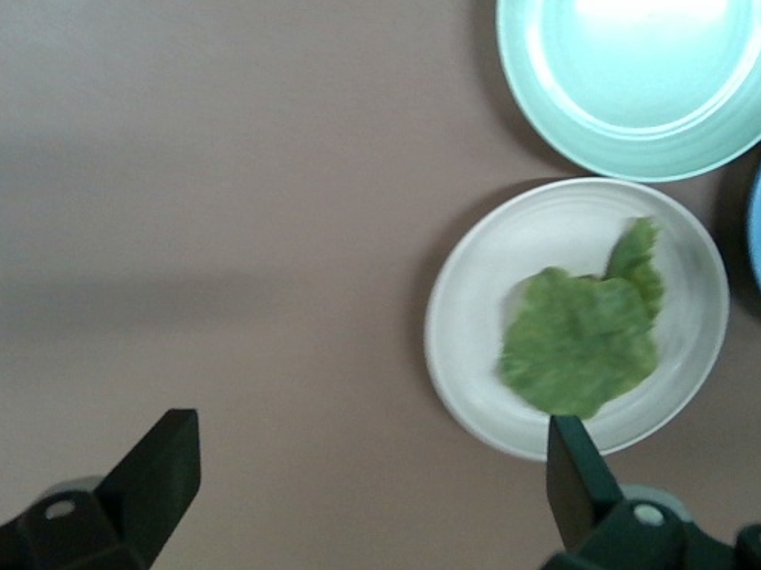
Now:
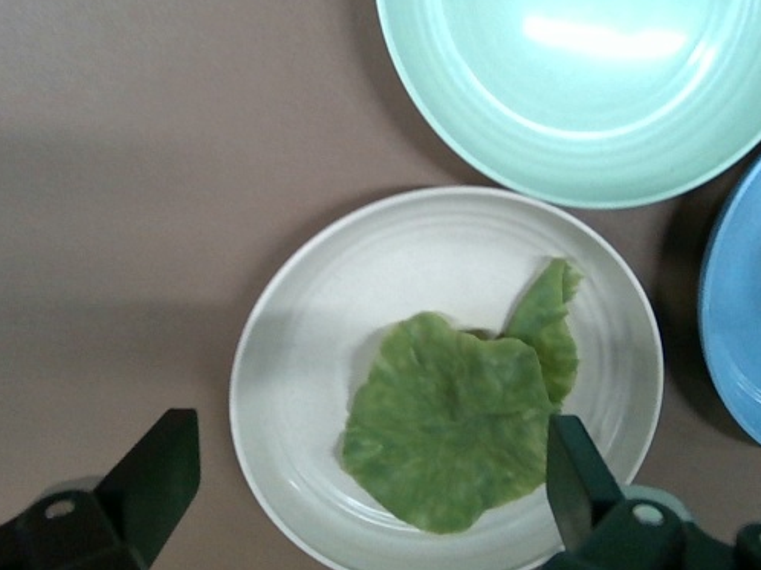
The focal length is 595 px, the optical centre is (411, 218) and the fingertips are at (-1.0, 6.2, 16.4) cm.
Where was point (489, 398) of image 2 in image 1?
[602, 321]
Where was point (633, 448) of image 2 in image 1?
[709, 347]
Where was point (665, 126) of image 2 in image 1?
[712, 112]
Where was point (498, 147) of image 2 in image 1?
[591, 145]
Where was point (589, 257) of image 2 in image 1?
[665, 214]
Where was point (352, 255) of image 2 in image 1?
[495, 234]
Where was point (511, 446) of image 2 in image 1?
[621, 354]
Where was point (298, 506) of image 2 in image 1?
[477, 411]
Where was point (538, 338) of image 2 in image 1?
[633, 275]
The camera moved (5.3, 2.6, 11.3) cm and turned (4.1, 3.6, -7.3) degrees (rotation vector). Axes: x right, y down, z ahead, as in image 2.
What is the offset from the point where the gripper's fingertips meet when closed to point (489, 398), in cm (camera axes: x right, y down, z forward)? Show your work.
Match in image 1: (602, 321)
Lens distortion: small
Corrected for the turn = (602, 321) rotated by (-4.1, -3.6, 7.3) degrees = (547, 384)
Shift in x = 547 − 489 = 58 px
Pixels from centre = 547 − 411 = 136 px
Depth = (focal length × move right − pixels from centre × move ahead) / shift = (595 × 5.3 − 136 × 11.3) / 58 = (3153.5 − 1536.8) / 58 = 1616.7 / 58 = 27.9 cm
Right of the camera = (x − centre x) × depth / focal length = (489 − 411) × 27.9 / 595 = 3.7 cm
Down from the camera = (y − centre y) × depth / focal length = (398 − 218) × 27.9 / 595 = 8.4 cm
From the fingertips = (right, down, depth) − fingertips = (3.7, 8.4, 27.9) − (-1.0, 6.2, 16.4) = (4.7, 2.2, 11.5) cm
Between the fingers? no
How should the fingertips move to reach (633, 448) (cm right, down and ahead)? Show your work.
Match in image 1: (709, 347)
Lens distortion: small
Corrected for the turn = (709, 347) rotated by (-4.1, -3.6, 7.3) degrees = (648, 422)
Shift in y = 422 − 448 = -26 px
Pixels from centre = 422 − 218 = 204 px
Depth = (focal length × move down − pixels from centre × move ahead) / shift = (595 × 2.6 − 204 × 11.3) / (-26) = (1547 − 2305.2) / (-26) = -758.2 / (-26) = 29.2 cm
Right of the camera ≈ 11.0 cm
Down from the camera ≈ 11.4 cm
From the fingertips = (right, down, depth) − fingertips = (11.0, 11.4, 29.2) − (-1.0, 6.2, 16.4) = (12.0, 5.2, 12.8) cm
Between the fingers? no
